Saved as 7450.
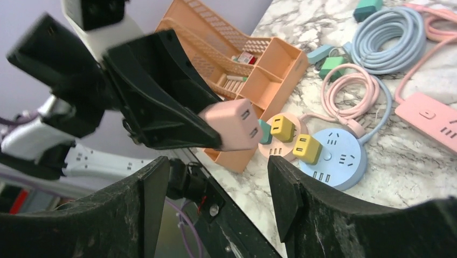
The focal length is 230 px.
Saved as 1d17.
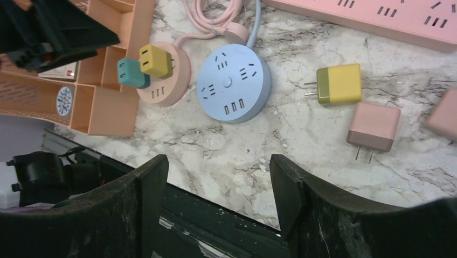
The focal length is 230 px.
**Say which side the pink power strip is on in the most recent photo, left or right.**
right

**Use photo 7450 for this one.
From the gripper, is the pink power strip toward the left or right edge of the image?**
right

